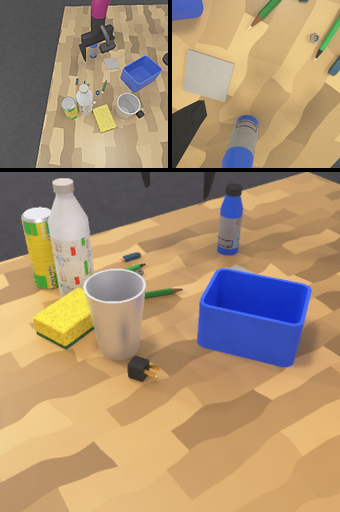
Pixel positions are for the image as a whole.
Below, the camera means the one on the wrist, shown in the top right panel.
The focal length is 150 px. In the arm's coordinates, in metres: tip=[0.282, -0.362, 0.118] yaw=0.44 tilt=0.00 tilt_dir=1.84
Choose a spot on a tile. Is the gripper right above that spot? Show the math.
Tile: pixel (207, 75)
Where the gripper would land: (277, 56)
Gap right in the picture ≈ -0.116 m
Gap up in the picture ≈ -0.031 m
Picture right, in the arm's axes = (cos(yaw), sin(yaw)) = (cos(0.44), sin(0.44)) = (0.905, 0.426)
Picture up, in the arm's axes = (-sin(yaw), cos(yaw)) = (-0.426, 0.905)
Move = gap right * picture right + gap up * picture up = -0.116 * (0.905, 0.426) + (-0.031) * (-0.426, 0.905) = (-0.092, -0.077) m
New position = tip + move = (0.282, -0.362) + (-0.092, -0.077) = (0.190, -0.439) m
Length of the move = sqrt((-0.092)^2 + (-0.077)^2) = 0.120 m
Lined up (within 0.02 m)? 0.120 >= 0.02, so no
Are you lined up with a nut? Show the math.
Nut: pixel (317, 38)
Where the gripper would land: (277, 56)
Gap right in the picture ≈ 0.061 m
Gap up in the picture ≈ 0.030 m
Picture right, in the arm's axes = (cos(yaw), sin(yaw)) = (cos(0.44), sin(0.44)) = (0.905, 0.426)
Picture up, in the arm's axes = (-sin(yaw), cos(yaw)) = (-0.426, 0.905)
Move = gap right * picture right + gap up * picture up = 0.061 * (0.905, 0.426) + 0.030 * (-0.426, 0.905) = (0.042, 0.053) m
New position = tip + move = (0.282, -0.362) + (0.042, 0.053) = (0.324, -0.309) m
Length of the move = sqrt(0.042^2 + 0.053^2) = 0.068 m
Lined up (within 0.02 m)? 0.068 >= 0.02, so no
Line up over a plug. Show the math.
Plug: pixel (338, 64)
Where the gripper would land: (277, 56)
Gap right in the picture ≈ 0.097 m
Gap up in the picture ≈ -0.009 m
Picture right, in the arm's axes = (cos(yaw), sin(yaw)) = (cos(0.44), sin(0.44)) = (0.905, 0.426)
Picture up, in the arm's axes = (-sin(yaw), cos(yaw)) = (-0.426, 0.905)
Move = gap right * picture right + gap up * picture up = 0.097 * (0.905, 0.426) + (-0.009) * (-0.426, 0.905) = (0.092, 0.033) m
New position = tip + move = (0.282, -0.362) + (0.092, 0.033) = (0.374, -0.329) m
Length of the move = sqrt(0.092^2 + 0.033^2) = 0.098 m
Already lined up (within 0.02 m)? 0.098 >= 0.02, so no
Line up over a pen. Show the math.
Pen: pixel (334, 28)
Where the gripper would land: (277, 56)
Gap right in the picture ≈ 0.083 m
Gap up in the picture ≈ 0.044 m
Picture right, in the arm's axes = (cos(yaw), sin(yaw)) = (cos(0.44), sin(0.44)) = (0.905, 0.426)
Picture up, in the arm's axes = (-sin(yaw), cos(yaw)) = (-0.426, 0.905)
Move = gap right * picture right + gap up * picture up = 0.083 * (0.905, 0.426) + 0.044 * (-0.426, 0.905) = (0.056, 0.075) m
New position = tip + move = (0.282, -0.362) + (0.056, 0.075) = (0.338, -0.287) m
Length of the move = sqrt(0.056^2 + 0.075^2) = 0.094 m
Already lined up (within 0.02 m)? 0.094 >= 0.02, so no
